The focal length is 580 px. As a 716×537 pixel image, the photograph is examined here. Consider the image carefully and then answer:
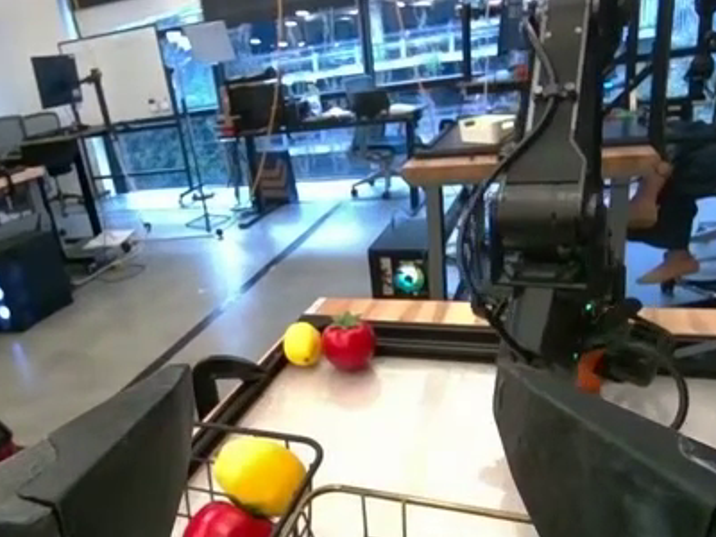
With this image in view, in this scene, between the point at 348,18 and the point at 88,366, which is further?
the point at 348,18

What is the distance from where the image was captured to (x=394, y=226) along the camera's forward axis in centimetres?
279.3

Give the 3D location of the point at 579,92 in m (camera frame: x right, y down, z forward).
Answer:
(0.174, -0.140, 0.489)

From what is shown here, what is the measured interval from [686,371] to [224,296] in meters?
2.930

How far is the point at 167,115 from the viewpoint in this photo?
5048mm

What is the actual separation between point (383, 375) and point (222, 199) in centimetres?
484.6

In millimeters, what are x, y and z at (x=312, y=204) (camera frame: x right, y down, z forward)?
(-421, -560, 5170)

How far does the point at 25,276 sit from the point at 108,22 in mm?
2976

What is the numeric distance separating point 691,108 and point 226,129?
3.189 metres

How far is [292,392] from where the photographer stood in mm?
731

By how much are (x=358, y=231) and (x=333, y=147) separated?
3.651 ft

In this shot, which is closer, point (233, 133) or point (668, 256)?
point (668, 256)

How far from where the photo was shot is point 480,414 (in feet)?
2.151

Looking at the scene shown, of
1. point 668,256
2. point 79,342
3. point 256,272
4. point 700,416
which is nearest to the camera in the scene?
point 700,416

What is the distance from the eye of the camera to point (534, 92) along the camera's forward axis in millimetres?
505

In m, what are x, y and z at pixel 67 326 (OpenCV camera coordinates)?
(-1.711, 0.341, 3.218)

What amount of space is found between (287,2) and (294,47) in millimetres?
344

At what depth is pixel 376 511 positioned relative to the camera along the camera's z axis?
530 mm

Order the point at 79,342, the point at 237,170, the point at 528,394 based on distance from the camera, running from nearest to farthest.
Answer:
the point at 528,394
the point at 79,342
the point at 237,170

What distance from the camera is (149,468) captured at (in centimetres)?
7.8

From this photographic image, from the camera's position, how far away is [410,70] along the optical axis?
4652mm

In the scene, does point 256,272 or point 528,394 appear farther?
point 256,272

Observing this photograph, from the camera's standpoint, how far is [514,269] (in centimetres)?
48.6
